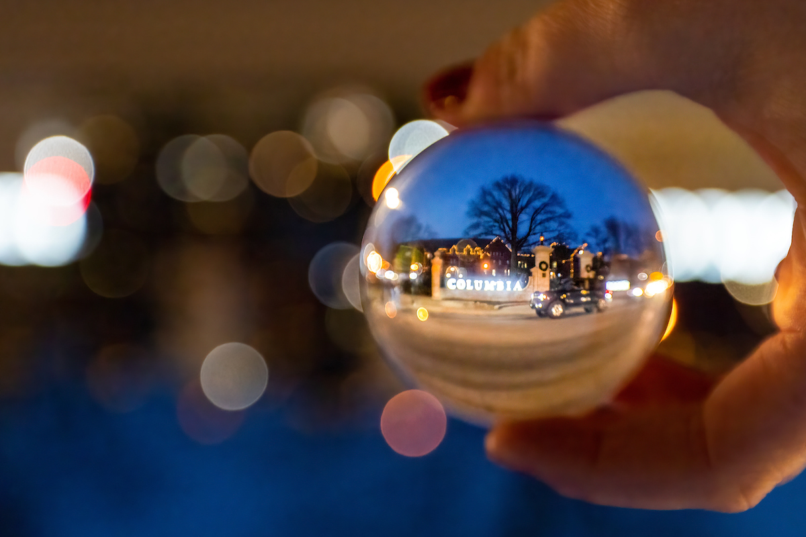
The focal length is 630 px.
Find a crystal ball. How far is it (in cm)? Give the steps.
Location: (514, 273)
Opposite edges: (369, 227), (666, 321)
Size in the image = √((666 − 369)² + (321 − 227)²) = 312 px
Actual size ≈ 6.5 cm
Depth = focal length × actual size ÷ size in the image = 630 × 6.5 ÷ 312 = 13.1 cm
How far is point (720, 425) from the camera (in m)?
0.18
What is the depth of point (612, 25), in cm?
15.1
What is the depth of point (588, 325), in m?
0.13
